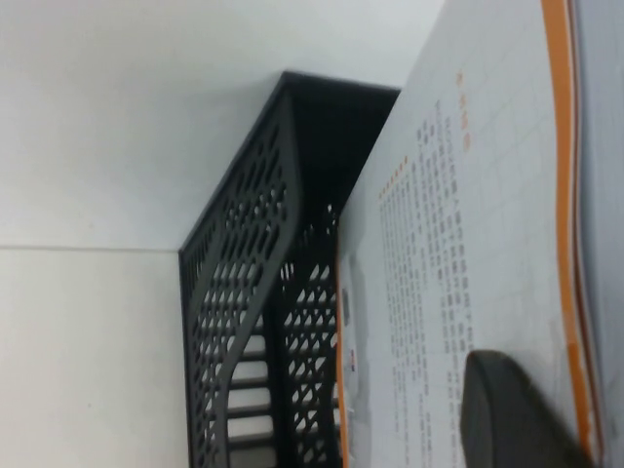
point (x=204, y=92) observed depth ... 33.9 centimetres
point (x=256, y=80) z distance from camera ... 33.5 centimetres
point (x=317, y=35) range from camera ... 30.6 centimetres
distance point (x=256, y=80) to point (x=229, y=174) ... 10.4 centimetres
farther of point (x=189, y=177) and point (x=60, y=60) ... point (x=189, y=177)
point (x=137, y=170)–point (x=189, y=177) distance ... 3.8 centimetres
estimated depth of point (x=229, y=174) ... 42.6 centimetres
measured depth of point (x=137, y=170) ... 41.5 centimetres
